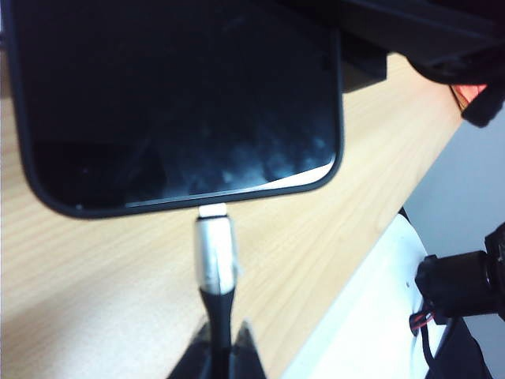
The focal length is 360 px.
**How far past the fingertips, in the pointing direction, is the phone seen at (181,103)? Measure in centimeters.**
1.4

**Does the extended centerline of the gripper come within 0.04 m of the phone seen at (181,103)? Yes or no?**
no

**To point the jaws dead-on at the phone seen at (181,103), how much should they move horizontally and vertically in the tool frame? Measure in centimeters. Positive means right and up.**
[-0.8, 5.8]

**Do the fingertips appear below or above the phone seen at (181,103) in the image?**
below

